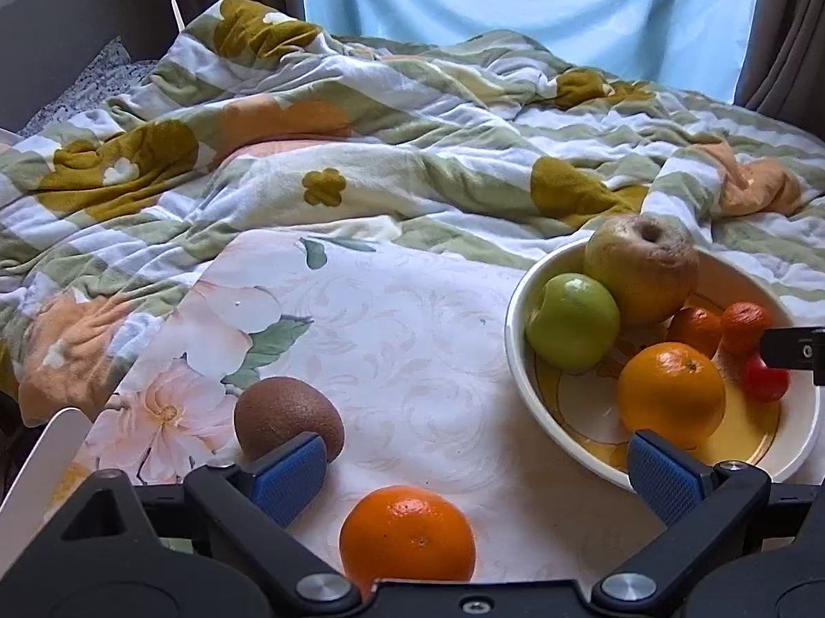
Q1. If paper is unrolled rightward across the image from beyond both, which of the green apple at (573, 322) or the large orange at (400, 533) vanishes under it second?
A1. The green apple.

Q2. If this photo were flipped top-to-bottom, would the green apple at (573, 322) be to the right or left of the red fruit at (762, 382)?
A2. Left.

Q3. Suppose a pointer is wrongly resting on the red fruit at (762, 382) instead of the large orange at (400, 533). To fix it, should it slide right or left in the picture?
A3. Left.

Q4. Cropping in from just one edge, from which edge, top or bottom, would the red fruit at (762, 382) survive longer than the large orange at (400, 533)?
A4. Bottom.

